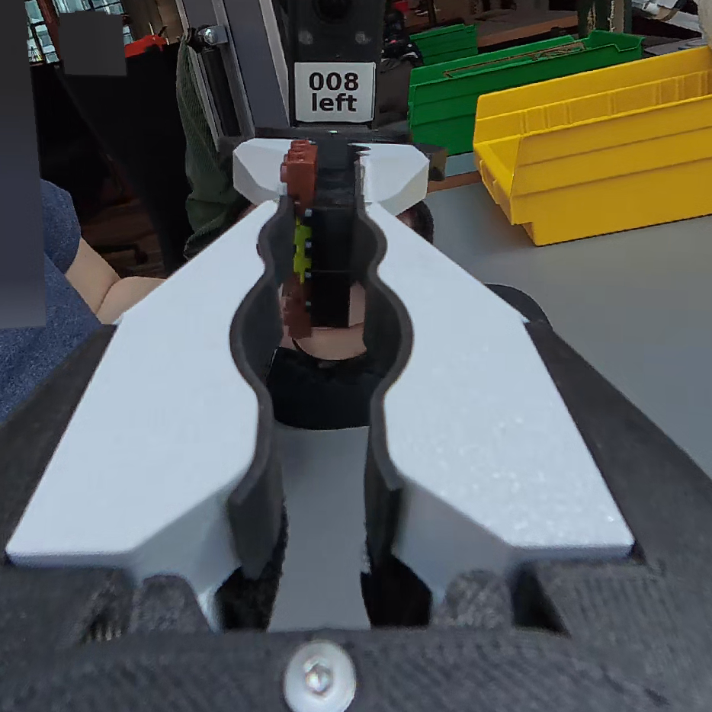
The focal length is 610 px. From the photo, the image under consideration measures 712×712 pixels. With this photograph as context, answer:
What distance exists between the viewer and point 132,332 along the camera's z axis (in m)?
0.092

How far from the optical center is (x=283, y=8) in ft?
2.108

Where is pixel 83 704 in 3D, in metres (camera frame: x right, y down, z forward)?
(-0.022, 0.026, 0.054)

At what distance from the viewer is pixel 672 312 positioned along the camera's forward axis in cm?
40.1

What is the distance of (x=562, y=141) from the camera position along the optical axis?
45.9 centimetres

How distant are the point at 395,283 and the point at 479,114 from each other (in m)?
0.613

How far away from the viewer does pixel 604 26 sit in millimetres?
1060

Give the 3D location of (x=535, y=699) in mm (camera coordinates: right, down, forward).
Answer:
(14, 26, 55)

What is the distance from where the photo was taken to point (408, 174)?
188 millimetres

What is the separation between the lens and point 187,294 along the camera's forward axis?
0.099m

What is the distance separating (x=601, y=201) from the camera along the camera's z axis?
0.493 metres

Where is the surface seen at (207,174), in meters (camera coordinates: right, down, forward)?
(-0.285, -0.369, 1.126)

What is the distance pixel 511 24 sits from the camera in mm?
1871
